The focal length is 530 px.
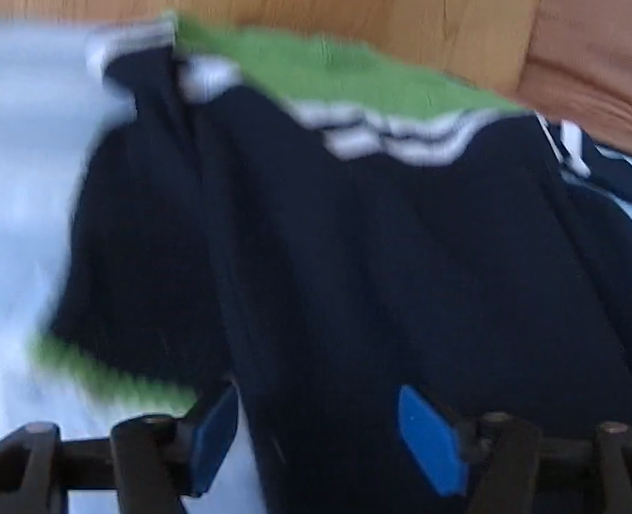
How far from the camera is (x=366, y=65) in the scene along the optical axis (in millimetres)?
497

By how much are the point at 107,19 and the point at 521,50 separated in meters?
0.483

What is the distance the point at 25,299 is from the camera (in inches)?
7.62

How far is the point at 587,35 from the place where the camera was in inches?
23.95

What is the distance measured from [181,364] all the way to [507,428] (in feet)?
0.420

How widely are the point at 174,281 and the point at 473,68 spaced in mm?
523

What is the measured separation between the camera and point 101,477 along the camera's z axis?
8.9cm

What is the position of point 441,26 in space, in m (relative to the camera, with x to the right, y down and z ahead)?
(0.145, -0.268, 0.569)

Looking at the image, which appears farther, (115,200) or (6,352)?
(115,200)

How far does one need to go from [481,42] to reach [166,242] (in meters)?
0.512

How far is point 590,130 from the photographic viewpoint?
58.5 cm

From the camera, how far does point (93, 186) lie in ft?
0.803

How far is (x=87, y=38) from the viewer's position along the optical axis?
41.9 centimetres

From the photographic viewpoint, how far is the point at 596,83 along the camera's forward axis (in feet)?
2.185

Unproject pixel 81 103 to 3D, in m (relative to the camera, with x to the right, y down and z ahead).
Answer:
(-0.155, -0.102, 0.321)

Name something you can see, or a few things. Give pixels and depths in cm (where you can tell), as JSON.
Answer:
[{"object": "dark navy garment", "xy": [384, 243]}, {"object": "brown cushion", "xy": [605, 43], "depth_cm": 62.6}]

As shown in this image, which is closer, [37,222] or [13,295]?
[13,295]

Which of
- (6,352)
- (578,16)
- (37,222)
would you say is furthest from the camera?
(578,16)
